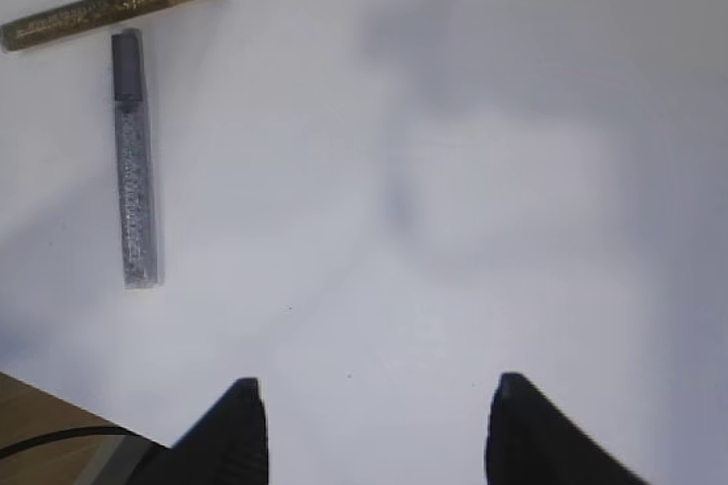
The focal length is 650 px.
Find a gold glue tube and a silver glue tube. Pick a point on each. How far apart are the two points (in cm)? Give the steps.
Gold glue tube: at (134, 1), depth ≈ 32.6 cm
Silver glue tube: at (128, 78), depth ≈ 33.3 cm
Difference across the image ≈ 3.7 cm
Depth difference = 33.3 − 32.6 = 0.7 cm
Total distance = √(difference across the image² + depth difference²) = √(3.7² + 0.7²) = 3.8 cm
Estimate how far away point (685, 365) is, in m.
0.309
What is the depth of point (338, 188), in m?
0.330
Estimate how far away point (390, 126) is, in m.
0.321
